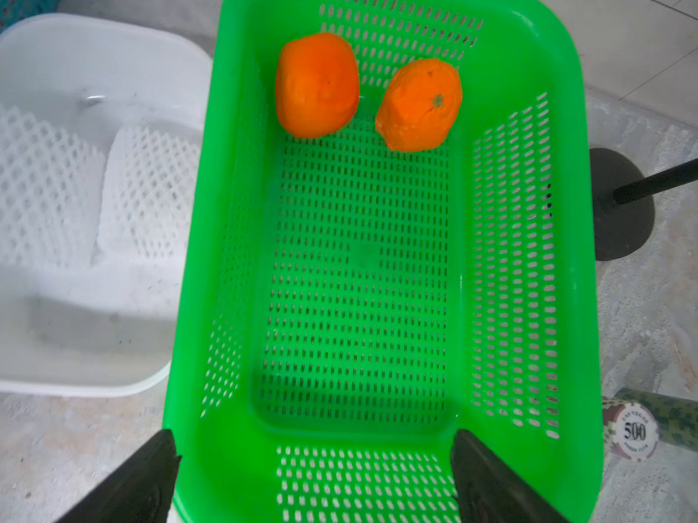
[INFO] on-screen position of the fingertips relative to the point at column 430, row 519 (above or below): above
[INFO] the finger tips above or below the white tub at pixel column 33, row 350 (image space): below
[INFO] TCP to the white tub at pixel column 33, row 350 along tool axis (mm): 121
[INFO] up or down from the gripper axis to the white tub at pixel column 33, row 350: down
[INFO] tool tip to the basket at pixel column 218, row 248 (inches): 4.8
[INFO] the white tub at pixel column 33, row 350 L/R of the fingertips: left
